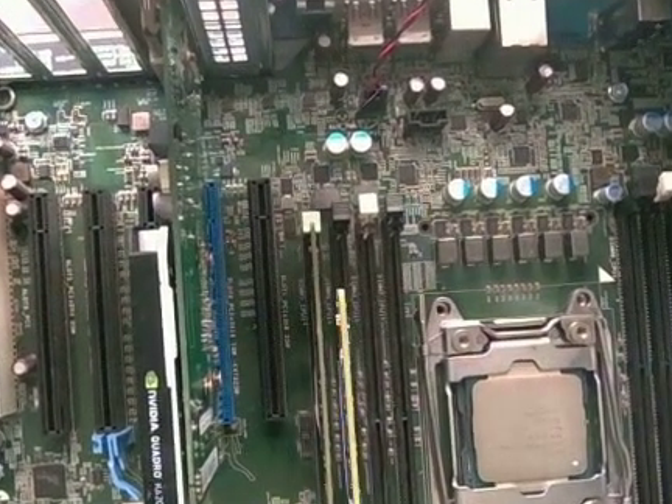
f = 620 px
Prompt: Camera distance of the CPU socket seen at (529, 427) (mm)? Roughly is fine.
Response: 231 millimeters

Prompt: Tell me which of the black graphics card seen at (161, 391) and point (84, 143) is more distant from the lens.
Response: point (84, 143)

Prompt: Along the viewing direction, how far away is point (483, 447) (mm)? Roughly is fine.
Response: 229 millimeters

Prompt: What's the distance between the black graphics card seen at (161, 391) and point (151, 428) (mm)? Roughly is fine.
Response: 10 millimeters

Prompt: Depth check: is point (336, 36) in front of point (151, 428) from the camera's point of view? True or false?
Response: false

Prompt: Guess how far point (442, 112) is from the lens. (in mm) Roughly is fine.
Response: 239 millimeters

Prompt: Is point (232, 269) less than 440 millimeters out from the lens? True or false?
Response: true

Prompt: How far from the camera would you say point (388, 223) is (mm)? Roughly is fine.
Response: 231 millimeters

